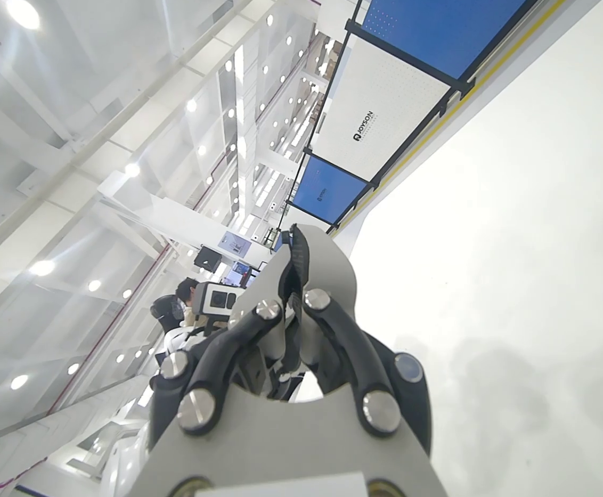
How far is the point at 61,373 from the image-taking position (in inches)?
185.28

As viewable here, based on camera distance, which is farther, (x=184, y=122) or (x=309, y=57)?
(x=309, y=57)

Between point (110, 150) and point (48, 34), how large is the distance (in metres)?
1.363

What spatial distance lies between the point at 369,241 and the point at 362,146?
261.7 centimetres

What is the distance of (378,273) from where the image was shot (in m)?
0.463

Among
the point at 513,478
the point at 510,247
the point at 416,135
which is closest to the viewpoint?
the point at 513,478

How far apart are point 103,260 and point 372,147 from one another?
17.278 feet

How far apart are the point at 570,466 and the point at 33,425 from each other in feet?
23.537

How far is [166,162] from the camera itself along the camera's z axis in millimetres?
4780

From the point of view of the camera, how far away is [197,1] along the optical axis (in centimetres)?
416.3

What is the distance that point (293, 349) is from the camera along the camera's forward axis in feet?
0.499

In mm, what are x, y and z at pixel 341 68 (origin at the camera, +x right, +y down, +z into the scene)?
(385, -1694, 2236)

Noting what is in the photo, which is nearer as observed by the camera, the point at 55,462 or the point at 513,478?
the point at 513,478

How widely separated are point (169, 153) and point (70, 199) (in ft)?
6.662

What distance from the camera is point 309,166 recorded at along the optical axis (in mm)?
3489

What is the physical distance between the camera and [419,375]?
0.071m

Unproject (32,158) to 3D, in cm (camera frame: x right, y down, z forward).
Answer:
(-348.2, -117.1, 299.5)

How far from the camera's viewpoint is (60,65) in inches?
117.40

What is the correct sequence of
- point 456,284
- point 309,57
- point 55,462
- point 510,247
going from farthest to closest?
point 309,57 > point 55,462 > point 456,284 > point 510,247

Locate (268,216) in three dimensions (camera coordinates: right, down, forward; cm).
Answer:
(-83.8, -87.3, 654.6)

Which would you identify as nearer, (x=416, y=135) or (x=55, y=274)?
(x=416, y=135)

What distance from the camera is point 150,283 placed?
18.111 feet

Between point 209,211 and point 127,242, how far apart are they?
215.8 cm
